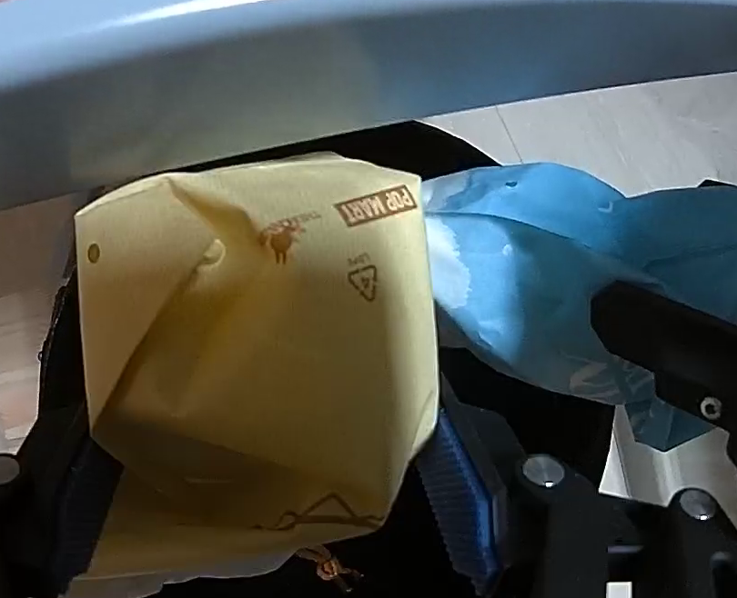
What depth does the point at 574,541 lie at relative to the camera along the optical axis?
0.226 feet

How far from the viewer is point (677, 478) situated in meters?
0.976

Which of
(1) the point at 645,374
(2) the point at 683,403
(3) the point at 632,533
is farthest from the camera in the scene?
(1) the point at 645,374

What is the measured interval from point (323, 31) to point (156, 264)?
0.135ft

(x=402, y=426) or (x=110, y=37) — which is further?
(x=402, y=426)

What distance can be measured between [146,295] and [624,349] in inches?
3.81

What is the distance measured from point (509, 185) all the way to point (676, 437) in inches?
3.24

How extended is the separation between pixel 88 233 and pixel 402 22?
0.187 ft

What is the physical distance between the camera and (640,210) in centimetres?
12.8

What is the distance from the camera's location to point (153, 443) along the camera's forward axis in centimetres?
8.0

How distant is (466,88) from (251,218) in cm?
4.4

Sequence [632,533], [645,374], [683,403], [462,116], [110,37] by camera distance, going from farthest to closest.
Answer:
[462,116] > [645,374] > [683,403] > [632,533] > [110,37]

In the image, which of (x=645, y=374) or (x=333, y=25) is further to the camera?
(x=645, y=374)

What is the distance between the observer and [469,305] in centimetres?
14.0

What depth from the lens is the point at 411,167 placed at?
0.811 feet

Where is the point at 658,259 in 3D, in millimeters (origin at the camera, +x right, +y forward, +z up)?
(70, 120, 7)

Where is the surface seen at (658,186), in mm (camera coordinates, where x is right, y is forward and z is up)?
(661, 1119, 226)

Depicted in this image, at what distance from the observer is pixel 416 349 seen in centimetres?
8.9

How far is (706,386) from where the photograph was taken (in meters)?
0.093

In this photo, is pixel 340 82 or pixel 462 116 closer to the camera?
pixel 340 82

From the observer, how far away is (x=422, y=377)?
0.090 metres

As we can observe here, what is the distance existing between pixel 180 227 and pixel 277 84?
0.083ft

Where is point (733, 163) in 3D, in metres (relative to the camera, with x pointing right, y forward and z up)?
(0.978, 1.209, 0.310)
